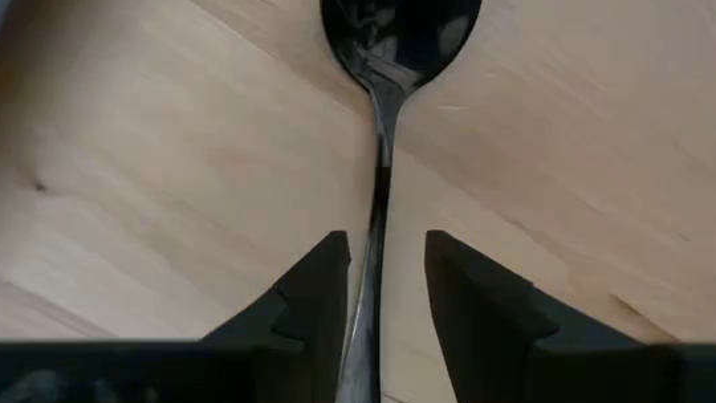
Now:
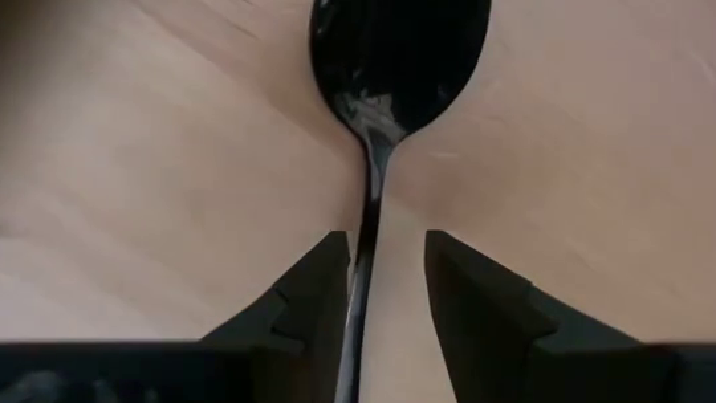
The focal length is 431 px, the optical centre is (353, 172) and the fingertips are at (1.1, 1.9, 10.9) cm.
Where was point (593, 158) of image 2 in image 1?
[597, 107]
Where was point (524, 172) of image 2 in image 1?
[531, 123]
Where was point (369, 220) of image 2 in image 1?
[381, 186]
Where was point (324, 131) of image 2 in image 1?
[337, 89]
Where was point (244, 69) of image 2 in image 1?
[264, 35]
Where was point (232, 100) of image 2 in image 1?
[254, 64]
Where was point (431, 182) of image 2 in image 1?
[442, 136]
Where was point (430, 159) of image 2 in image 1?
[439, 113]
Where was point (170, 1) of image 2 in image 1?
out of view
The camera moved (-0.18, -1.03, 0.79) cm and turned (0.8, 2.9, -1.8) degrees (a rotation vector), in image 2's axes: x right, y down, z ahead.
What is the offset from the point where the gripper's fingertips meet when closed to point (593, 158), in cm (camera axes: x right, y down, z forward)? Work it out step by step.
Match in image 1: (597, 107)
Lens distortion: small
Without the rotation = (597, 107) rotated by (-0.8, -2.9, 1.8) degrees = (570, 122)
Shift in y = 122 - 158 = -36 px
Pixels from centre = 122 - 172 = -50 px
Depth = (focal length * move down - pixels from centre * move ahead) / shift = (431 * (-1.03) - (-50) * 0.79) / (-36) = (-443.93 - (-39.5)) / (-36) = -404.43 / (-36) = 11.2 cm
Right of the camera = (x - centre x) * depth / focal length = (593 - 353) * 11.2 / 431 = 6.2 cm
Down from the camera = (y - centre y) * depth / focal length = (158 - 172) * 11.2 / 431 = -0.4 cm
From the fingertips = (right, down, depth) - fingertips = (6.2, -0.4, 11.2) - (1.1, 1.9, 10.9) = (5.1, -2.3, 0.3) cm
Between the fingers? no
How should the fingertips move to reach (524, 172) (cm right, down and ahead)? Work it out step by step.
Match in image 1: (531, 123)
Lens distortion: small
Without the rotation = (531, 123) rotated by (-0.8, -2.9, 1.8) degrees = (507, 135)
Shift in y = 135 - 172 = -37 px
Pixels from centre = 135 - 172 = -37 px
Depth = (focal length * move down - pixels from centre * move ahead) / shift = (431 * (-1.03) - (-37) * 0.79) / (-37) = (-443.93 - (-29.23)) / (-37) = -414.7 / (-37) = 11.2 cm
Right of the camera = (x - centre x) * depth / focal length = (524 - 353) * 11.2 / 431 = 4.4 cm
Down from the camera = (y - centre y) * depth / focal length = (172 - 172) * 11.2 / 431 = 0.0 cm
From the fingertips = (right, down, depth) - fingertips = (4.4, 0.0, 11.2) - (1.1, 1.9, 10.9) = (3.3, -1.9, 0.3) cm
Between the fingers? maybe
